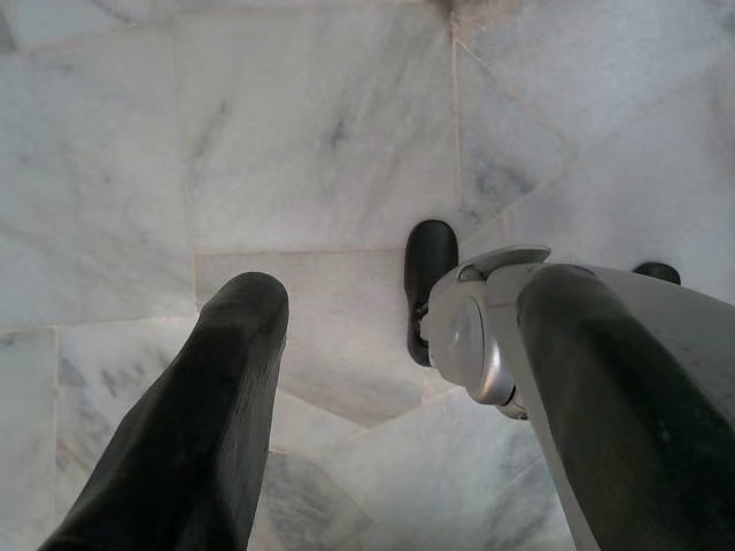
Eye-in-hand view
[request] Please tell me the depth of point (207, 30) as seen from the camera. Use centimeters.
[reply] 59.4 centimeters.
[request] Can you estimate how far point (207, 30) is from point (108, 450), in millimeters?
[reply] 653 millimeters.
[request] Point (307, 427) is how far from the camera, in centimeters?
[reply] 64.2 centimeters.
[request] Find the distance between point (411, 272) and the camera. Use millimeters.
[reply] 590 millimeters.
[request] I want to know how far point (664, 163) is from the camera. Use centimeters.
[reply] 59.0 centimeters.
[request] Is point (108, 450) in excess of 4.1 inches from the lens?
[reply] No.
